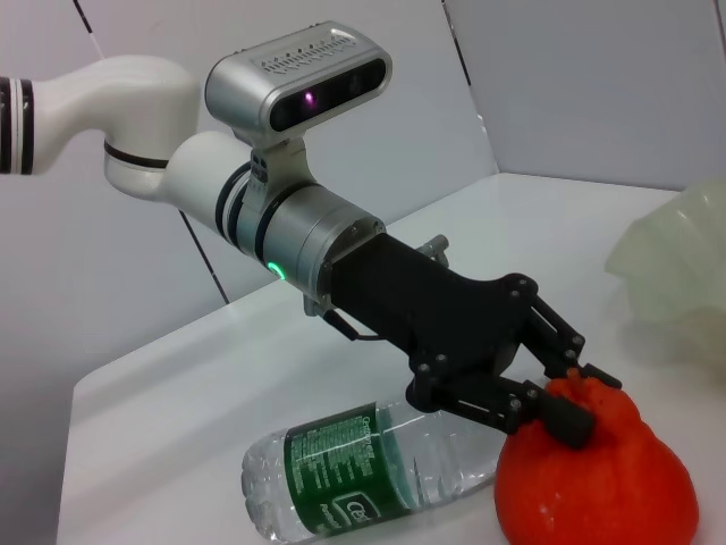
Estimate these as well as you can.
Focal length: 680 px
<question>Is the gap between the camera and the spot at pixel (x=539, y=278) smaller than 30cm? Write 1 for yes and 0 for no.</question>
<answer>0</answer>
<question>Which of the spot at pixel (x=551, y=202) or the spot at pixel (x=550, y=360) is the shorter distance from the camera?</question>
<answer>The spot at pixel (x=550, y=360)</answer>
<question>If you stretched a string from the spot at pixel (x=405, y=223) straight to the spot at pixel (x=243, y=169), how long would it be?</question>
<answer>About 52.1cm</answer>
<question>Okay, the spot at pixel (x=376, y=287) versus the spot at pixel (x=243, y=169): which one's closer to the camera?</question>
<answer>The spot at pixel (x=376, y=287)</answer>
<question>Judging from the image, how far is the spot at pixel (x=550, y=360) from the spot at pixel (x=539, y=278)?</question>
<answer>About 27.0cm</answer>
